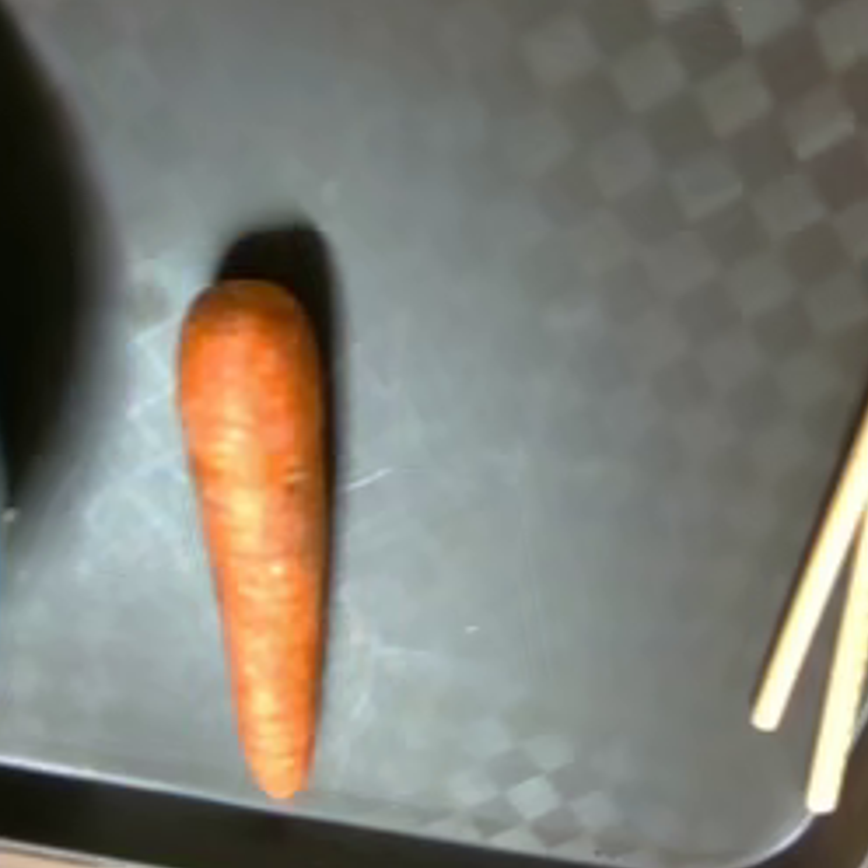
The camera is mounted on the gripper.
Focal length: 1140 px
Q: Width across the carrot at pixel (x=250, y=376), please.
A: around 24 mm
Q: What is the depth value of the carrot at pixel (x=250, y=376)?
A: around 218 mm
